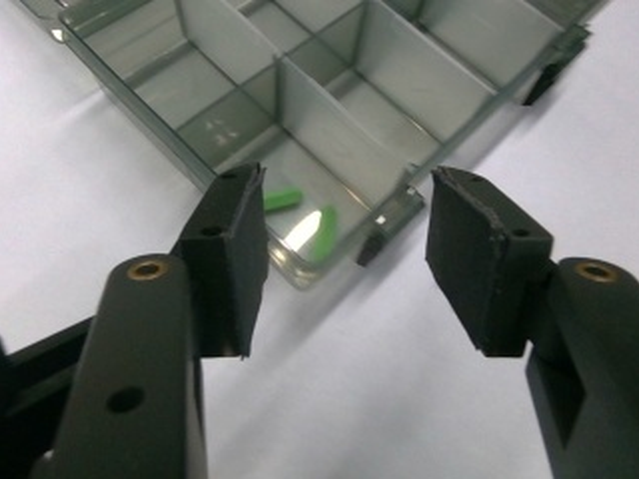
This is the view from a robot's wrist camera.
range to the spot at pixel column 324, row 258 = 130 millimetres.
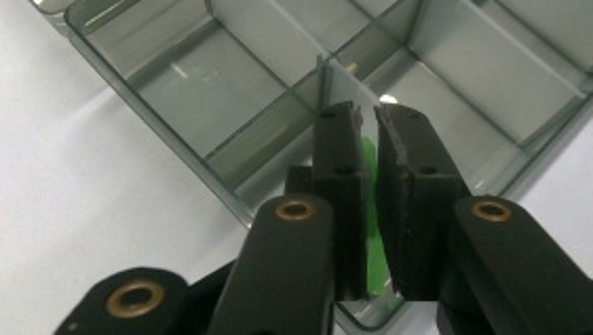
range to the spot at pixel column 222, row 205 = 165 millimetres.
